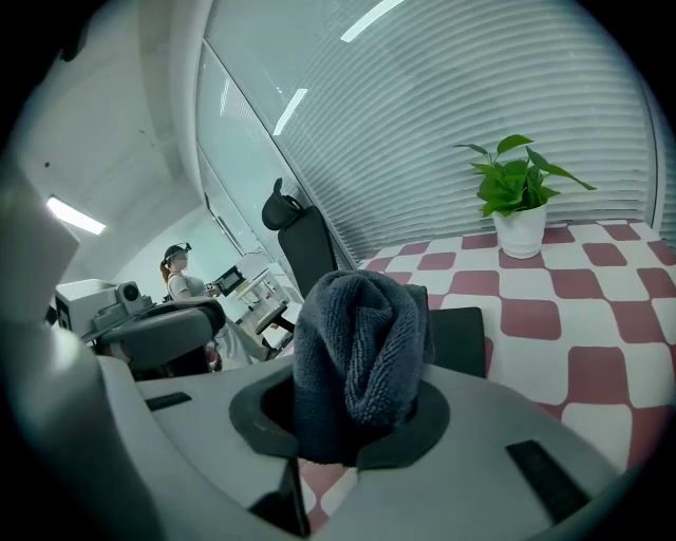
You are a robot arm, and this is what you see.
<question>The bunched dark grey cloth @ (359, 354) and the point at (431, 153): which of them is farther from the lens? Reply in plain English.</question>
<answer>That would be the point at (431, 153).</answer>
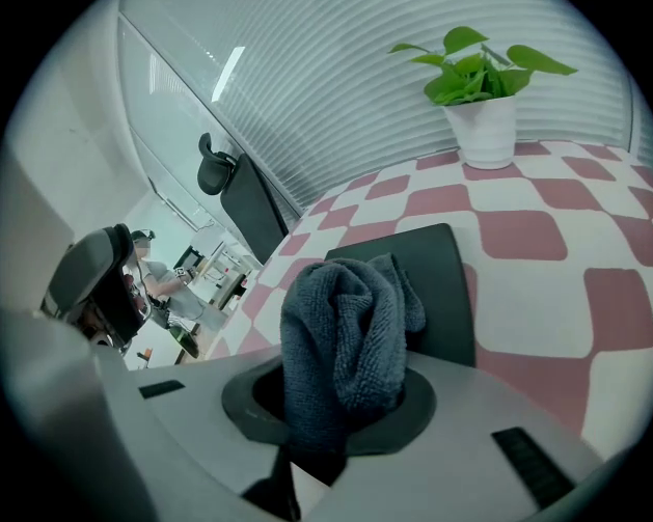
<question>The point at (449, 312) and the cloth @ (349, 327): which of them is farther from the lens? Reply in plain English.</question>
<answer>That would be the point at (449, 312).</answer>
